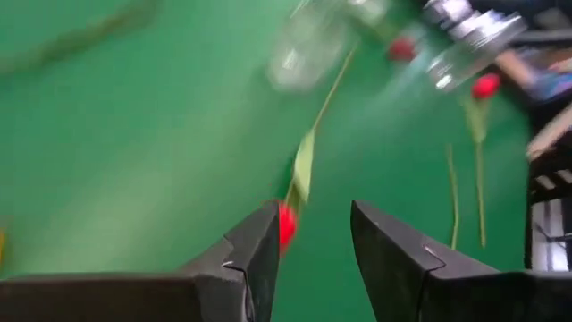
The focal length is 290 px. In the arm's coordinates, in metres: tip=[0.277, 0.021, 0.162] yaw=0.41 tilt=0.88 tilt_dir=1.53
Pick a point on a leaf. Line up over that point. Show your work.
Leaf: pixel (305, 155)
Going straight down, the gripper lands at: (211, 257)
Gap right in the image ≈ 0.089 m
Gap up in the image ≈ 0.110 m
Image right, in the arm's axes = (cos(yaw), sin(yaw)) = (cos(0.41), sin(0.41)) = (0.917, 0.399)
Image up, in the arm's axes = (-sin(yaw), cos(yaw)) = (-0.399, 0.917)
Move = gap right * image right + gap up * image up = 0.089 * (0.917, 0.399) + 0.110 * (-0.399, 0.917) = (0.038, 0.136) m
New position = tip + move = (0.277, 0.021) + (0.038, 0.136) = (0.315, 0.157) m
Length of the move = sqrt(0.038^2 + 0.136^2) = 0.141 m
Lined up already (within 0.02 m)? 0.141 >= 0.02, so no
